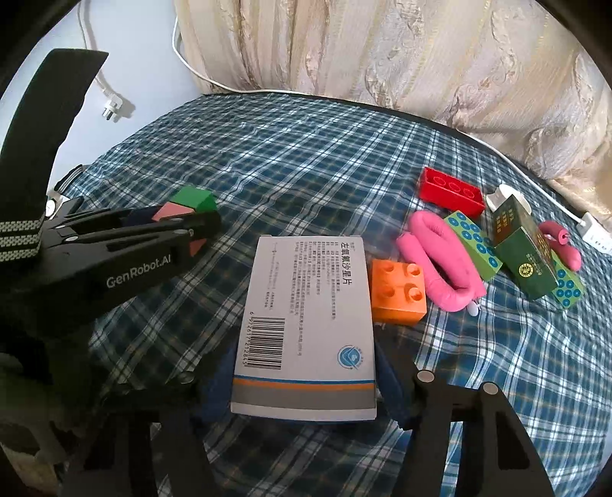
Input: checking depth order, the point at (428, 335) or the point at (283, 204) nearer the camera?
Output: the point at (428, 335)
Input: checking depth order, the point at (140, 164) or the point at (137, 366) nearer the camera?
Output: the point at (137, 366)
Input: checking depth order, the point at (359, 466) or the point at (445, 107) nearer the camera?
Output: the point at (359, 466)
